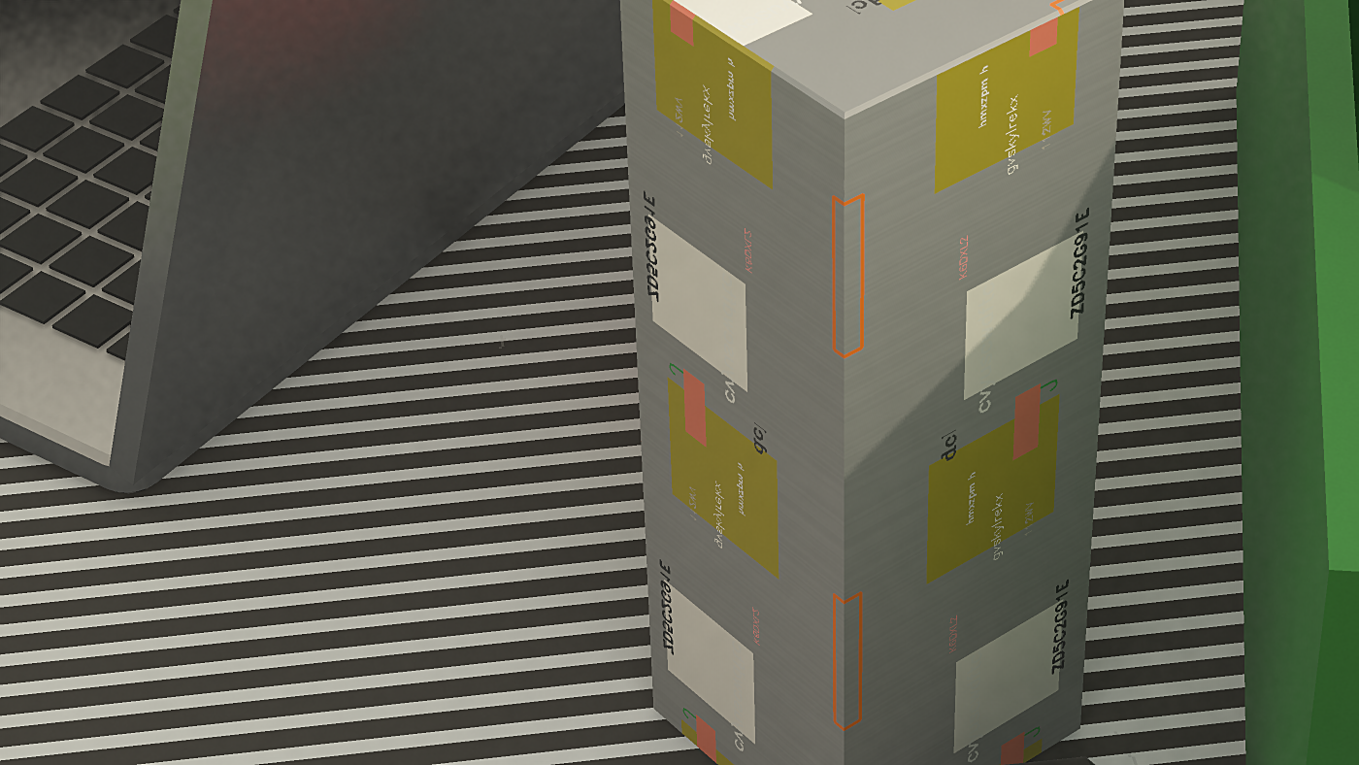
The estimated depth of the spot at (x=928, y=514) from the camera is 69.9 centimeters.
The distance from the camera to the spot at (x=31, y=624) comes out to 81.7 centimeters.
By my estimate, the spot at (x=438, y=189) is 90.0 centimeters from the camera.
In this photo, of the spot at (x=1118, y=728) and the spot at (x=1336, y=305), the more distant one is the spot at (x=1118, y=728).
Along the camera's viewing axis, the spot at (x=440, y=718) is 78.8 centimeters out.
The depth at the spot at (x=198, y=301) is 81.2 centimeters.
A string stretched from the spot at (x=1118, y=728) to the spot at (x=440, y=718) would measure 15.6 centimeters.
